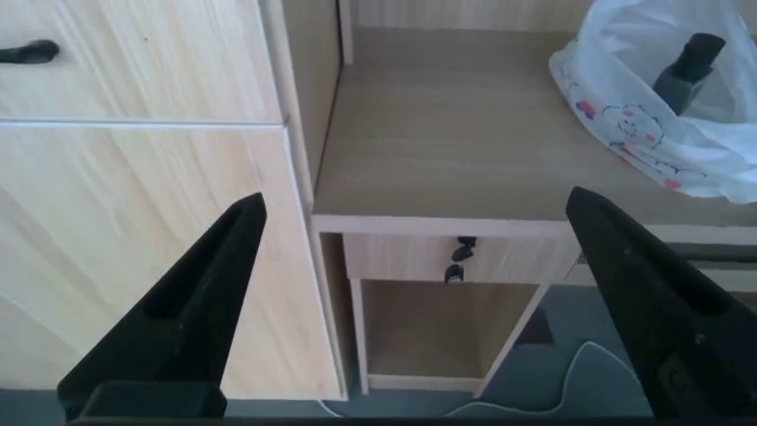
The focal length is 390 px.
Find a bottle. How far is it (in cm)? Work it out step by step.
Location: (679, 83)
Endpoints: (678, 59), (704, 80)
Size in the image = √((704 - 678)² + (80 - 59)²) = 33 px
Real size ≈ 3.6 cm
Distance from the camera = focal length × real size / size in the image = 390 × 3.6 / 33 = 42.5 cm
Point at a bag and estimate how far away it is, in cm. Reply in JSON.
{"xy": [692, 149], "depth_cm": 40.5}
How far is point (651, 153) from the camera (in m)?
0.449
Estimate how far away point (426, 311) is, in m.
0.973
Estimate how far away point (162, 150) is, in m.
0.374
